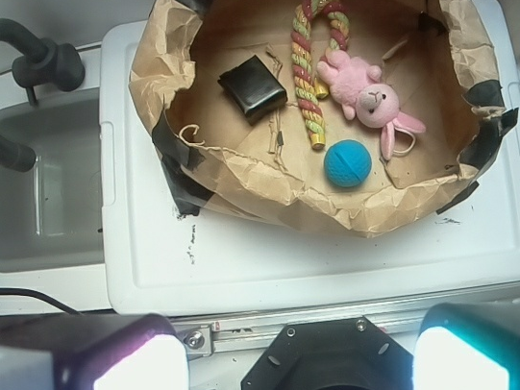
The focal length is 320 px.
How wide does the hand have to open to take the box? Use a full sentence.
From the image, the width of the box is estimated at 0.040 m.
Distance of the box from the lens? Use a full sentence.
From where the picture was taken, the box is about 0.273 m away.
